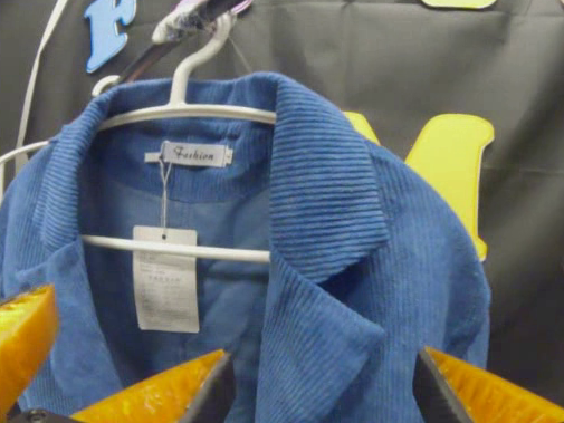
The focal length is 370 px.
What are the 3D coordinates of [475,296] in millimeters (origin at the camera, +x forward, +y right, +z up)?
(176, 109, -56)

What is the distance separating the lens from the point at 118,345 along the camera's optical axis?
0.245 metres

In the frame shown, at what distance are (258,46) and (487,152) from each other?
52.7 cm

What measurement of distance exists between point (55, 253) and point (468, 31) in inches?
31.14

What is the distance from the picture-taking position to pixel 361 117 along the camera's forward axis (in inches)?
24.48

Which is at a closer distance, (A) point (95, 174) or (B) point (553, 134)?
(A) point (95, 174)

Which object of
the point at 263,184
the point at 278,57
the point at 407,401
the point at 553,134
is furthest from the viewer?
the point at 278,57

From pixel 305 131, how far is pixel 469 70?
58.9cm

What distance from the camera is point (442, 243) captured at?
174 millimetres

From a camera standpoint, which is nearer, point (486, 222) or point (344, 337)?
point (344, 337)

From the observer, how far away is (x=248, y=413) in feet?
0.764

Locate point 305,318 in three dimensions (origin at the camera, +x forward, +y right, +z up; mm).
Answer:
(181, 12, -65)

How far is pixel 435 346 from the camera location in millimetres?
164

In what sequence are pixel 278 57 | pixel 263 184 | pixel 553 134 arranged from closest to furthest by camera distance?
pixel 263 184 < pixel 553 134 < pixel 278 57

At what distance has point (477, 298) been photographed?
176 millimetres

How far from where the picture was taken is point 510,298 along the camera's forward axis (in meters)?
0.542

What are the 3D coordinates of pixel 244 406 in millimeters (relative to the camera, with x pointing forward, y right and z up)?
(236, -34, -170)

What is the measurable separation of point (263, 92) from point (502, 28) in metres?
0.684

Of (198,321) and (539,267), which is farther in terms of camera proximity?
(539,267)

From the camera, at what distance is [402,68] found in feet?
2.005

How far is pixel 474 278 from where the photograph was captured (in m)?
0.176

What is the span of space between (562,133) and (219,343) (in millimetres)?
697

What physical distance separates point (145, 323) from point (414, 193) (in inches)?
8.95
